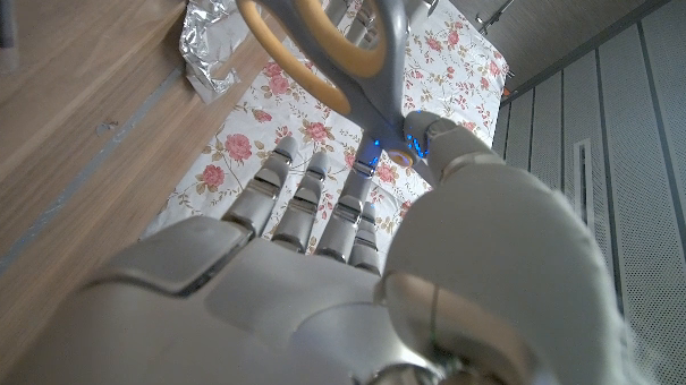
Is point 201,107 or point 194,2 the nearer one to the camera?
point 194,2

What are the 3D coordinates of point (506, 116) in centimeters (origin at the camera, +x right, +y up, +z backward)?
(133.8, 57.8, -203.2)

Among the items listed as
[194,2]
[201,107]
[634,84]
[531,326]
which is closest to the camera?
[531,326]

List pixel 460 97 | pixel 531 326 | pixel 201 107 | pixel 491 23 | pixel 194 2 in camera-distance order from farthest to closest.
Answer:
pixel 491 23 > pixel 460 97 > pixel 201 107 > pixel 194 2 > pixel 531 326

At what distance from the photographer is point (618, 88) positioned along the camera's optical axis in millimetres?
1365

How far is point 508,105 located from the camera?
2.061 m

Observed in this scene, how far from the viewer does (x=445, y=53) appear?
1001 millimetres

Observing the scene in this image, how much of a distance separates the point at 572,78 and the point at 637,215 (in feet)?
3.417

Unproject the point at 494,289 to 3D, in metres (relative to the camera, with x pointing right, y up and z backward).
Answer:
(0.026, -0.015, -0.042)

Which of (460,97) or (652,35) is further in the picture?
(652,35)

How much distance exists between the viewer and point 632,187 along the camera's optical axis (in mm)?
1107

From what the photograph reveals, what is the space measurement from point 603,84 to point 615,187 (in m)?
0.682

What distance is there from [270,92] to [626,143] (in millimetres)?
1679

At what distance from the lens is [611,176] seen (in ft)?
3.925

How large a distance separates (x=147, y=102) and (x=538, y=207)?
411mm

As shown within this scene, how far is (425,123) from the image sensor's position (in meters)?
0.117

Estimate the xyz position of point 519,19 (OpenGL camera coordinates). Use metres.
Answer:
(1.189, 1.072, -1.673)

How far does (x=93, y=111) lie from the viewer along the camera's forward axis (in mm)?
257

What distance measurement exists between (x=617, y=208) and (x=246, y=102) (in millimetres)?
1600

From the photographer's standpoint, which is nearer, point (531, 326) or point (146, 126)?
point (531, 326)

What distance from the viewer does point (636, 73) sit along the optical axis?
1324 millimetres

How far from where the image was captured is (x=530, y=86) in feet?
6.345

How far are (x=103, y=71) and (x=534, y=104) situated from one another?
2.346m
